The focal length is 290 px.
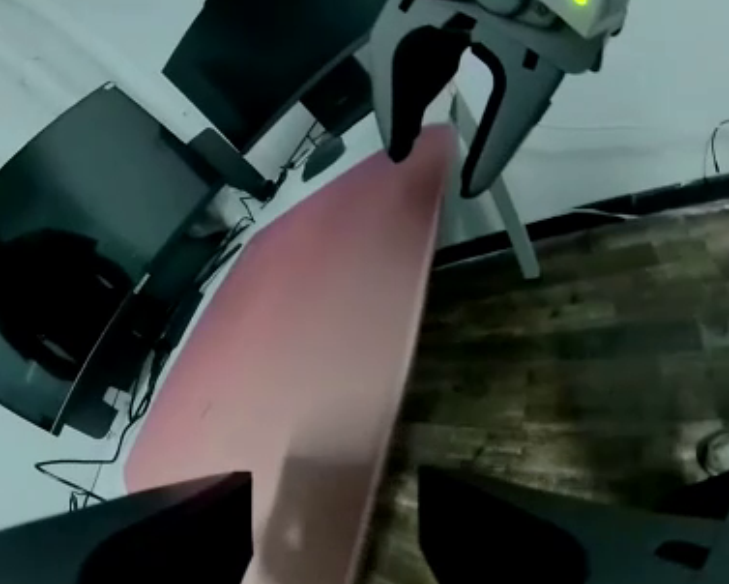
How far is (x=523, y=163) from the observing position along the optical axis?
83.7 centimetres

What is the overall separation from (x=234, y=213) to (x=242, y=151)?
20.3 centimetres

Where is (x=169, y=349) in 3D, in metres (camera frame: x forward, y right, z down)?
(0.433, -0.337, 0.092)

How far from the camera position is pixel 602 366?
2.159 ft

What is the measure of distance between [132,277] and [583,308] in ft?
3.744

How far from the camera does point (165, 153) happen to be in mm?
522

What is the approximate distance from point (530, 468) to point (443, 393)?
14.13 inches

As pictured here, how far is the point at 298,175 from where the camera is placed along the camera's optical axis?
633 mm

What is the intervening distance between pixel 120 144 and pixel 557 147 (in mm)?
1105

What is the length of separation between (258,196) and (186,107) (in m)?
0.374

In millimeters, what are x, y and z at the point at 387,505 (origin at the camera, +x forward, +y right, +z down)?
(763, 84, 662)

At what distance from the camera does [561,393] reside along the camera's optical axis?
688mm

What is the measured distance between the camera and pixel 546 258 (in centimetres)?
97.5

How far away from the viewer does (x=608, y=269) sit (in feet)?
2.628

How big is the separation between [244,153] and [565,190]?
3.179 ft

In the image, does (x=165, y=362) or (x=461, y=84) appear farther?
(x=461, y=84)

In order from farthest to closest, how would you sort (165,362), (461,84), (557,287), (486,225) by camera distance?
(486,225) > (557,287) > (461,84) > (165,362)

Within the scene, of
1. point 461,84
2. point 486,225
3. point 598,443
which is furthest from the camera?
point 486,225

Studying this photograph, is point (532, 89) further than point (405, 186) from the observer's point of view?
No

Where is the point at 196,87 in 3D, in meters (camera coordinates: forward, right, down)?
(0.601, -0.403, -0.527)

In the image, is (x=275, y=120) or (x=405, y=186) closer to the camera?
(x=405, y=186)

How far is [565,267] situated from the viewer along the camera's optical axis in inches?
35.67

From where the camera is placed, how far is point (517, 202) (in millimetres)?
937
